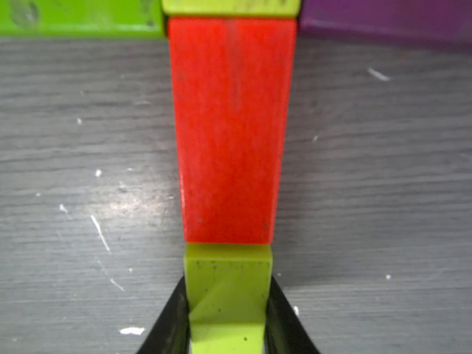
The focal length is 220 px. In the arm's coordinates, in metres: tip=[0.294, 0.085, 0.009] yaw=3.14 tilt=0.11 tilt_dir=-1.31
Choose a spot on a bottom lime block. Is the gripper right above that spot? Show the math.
Bottom lime block: at (229, 269)
Going straight down, the gripper lands at: (232, 285)
Gap right in the image ≈ -0.001 m
Gap up in the image ≈ 0.025 m
Image right, in the arm's axes = (cos(yaw), sin(yaw)) = (cos(3.14), sin(3.14)) = (-1.000, 0.002)
Image up, in the arm's axes = (-sin(yaw), cos(yaw)) = (-0.002, -1.000)
Move = gap right × image right + gap up × image up = -0.001 × (-1.000, 0.002) + 0.025 × (-0.002, -1.000) = (0.001, -0.025) m
New position = tip + move = (0.294, 0.085) + (0.001, -0.025) = (0.295, 0.060) m
Length of the move = √(0.001² + (-0.025)²) = 0.025 m
Lined up (within 0.02 m)? 0.025 ≥ 0.02, so no
